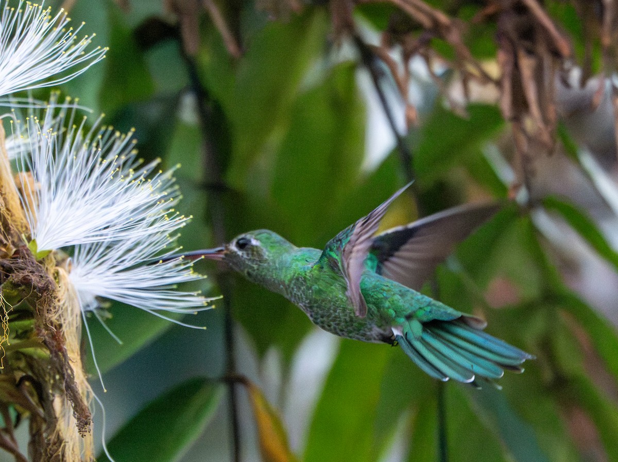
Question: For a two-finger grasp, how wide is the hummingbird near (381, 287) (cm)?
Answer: About 4.2 centimetres.

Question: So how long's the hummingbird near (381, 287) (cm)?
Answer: About 9.5 centimetres.

